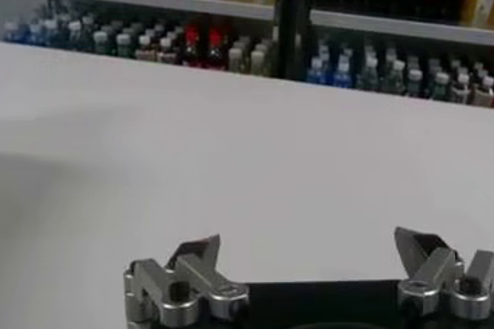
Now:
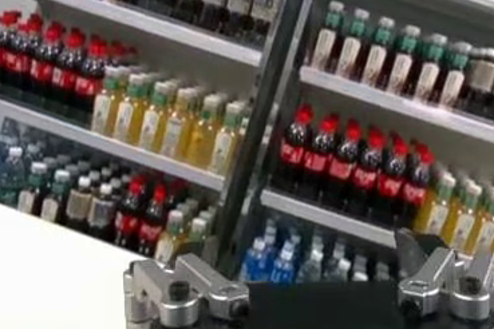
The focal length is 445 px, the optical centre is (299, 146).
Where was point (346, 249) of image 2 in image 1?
[397, 52]
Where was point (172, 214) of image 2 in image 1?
[231, 52]
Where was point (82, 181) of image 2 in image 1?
[142, 39]
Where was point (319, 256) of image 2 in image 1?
[373, 62]
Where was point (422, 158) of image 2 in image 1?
out of view
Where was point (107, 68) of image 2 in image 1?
out of view
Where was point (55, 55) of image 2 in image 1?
out of view
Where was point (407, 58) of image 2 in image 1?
out of view
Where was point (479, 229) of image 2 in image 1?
out of view
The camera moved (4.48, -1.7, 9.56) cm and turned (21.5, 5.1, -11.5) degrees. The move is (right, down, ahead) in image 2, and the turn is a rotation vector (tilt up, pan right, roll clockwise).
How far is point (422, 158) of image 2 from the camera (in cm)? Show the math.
In image 1: out of view, so can't triangulate
Depth ≈ 122.5 cm
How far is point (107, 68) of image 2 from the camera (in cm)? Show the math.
In image 1: out of view, so can't triangulate
Depth ≈ 125.3 cm
